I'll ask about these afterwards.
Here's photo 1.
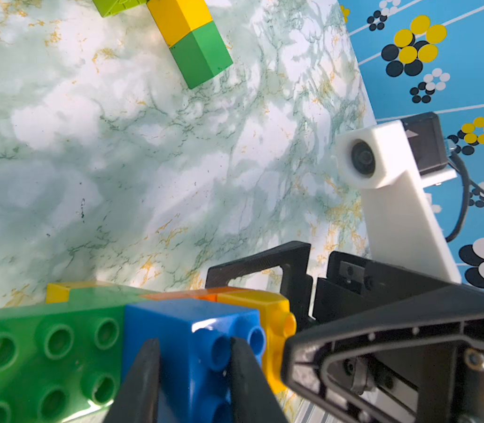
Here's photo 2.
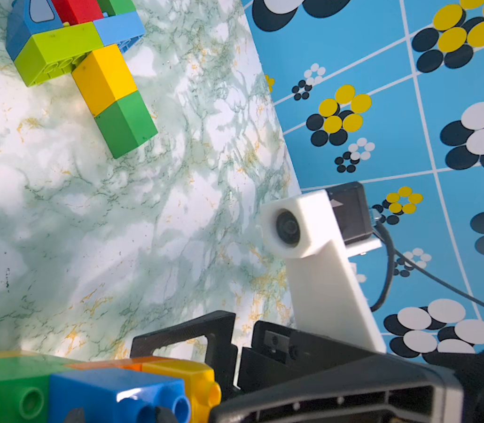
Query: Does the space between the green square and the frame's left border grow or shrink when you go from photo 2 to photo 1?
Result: Grow.
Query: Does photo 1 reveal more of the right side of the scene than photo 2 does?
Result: No.
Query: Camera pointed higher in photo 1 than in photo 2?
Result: No.
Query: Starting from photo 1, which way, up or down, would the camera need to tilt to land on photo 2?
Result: Up.
